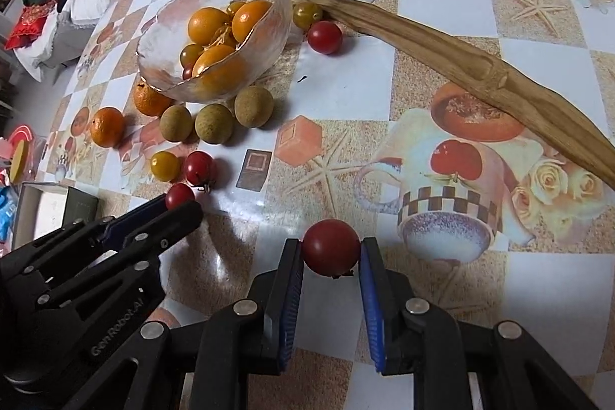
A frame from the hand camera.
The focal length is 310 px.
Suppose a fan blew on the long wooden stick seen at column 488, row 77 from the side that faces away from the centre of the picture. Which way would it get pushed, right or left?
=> left
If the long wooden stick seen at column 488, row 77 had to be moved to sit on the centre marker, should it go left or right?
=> left
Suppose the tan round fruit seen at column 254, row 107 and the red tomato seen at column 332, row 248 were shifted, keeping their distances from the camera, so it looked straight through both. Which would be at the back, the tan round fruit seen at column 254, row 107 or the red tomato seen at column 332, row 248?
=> the tan round fruit
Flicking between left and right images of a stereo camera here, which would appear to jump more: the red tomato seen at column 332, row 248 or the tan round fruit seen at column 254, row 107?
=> the red tomato
